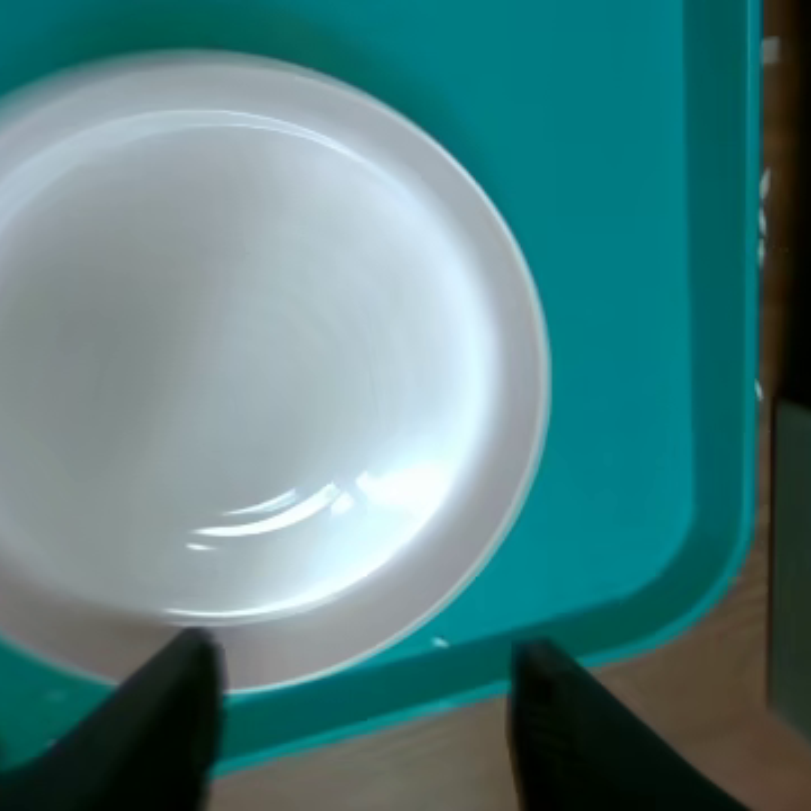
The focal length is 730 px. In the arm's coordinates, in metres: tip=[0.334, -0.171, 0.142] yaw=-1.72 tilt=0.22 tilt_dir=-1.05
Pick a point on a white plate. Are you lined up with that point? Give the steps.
White plate: pixel (199, 339)
Where the gripper would land: (285, 378)
Offset right in the picture ≈ -0.025 m
Offset up in the picture ≈ 0.013 m
Picture right, in the arm's axes = (cos(yaw), sin(yaw)) = (cos(-1.72), sin(-1.72)) = (-0.149, -0.989)
Picture up, in the arm's axes = (-sin(yaw), cos(yaw)) = (0.989, -0.149)
Move = offset right · picture right + offset up · picture up = -0.025 · (-0.149, -0.989) + 0.013 · (0.989, -0.149) = (0.017, 0.023) m
New position = tip + move = (0.334, -0.171) + (0.017, 0.023) = (0.351, -0.148) m
Distance to move = √(0.017² + 0.023²) = 0.029 m
Lined up (within 0.02 m)? 0.029 ≥ 0.02, so no
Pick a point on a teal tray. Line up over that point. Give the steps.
Teal tray: pixel (584, 97)
Where the gripper would land: (285, 378)
Offset right in the picture ≈ 0.091 m
Offset up in the picture ≈ 0.082 m
Picture right, in the arm's axes = (cos(yaw), sin(yaw)) = (cos(-1.72), sin(-1.72)) = (-0.149, -0.989)
Picture up, in the arm's axes = (-sin(yaw), cos(yaw)) = (0.989, -0.149)
Move = offset right · picture right + offset up · picture up = 0.091 · (-0.149, -0.989) + 0.082 · (0.989, -0.149) = (0.068, -0.102) m
New position = tip + move = (0.334, -0.171) + (0.068, -0.102) = (0.402, -0.273) m
Distance to move = √(0.068² + (-0.102)²) = 0.123 m
Already lined up (within 0.02 m)? 0.123 ≥ 0.02, so no
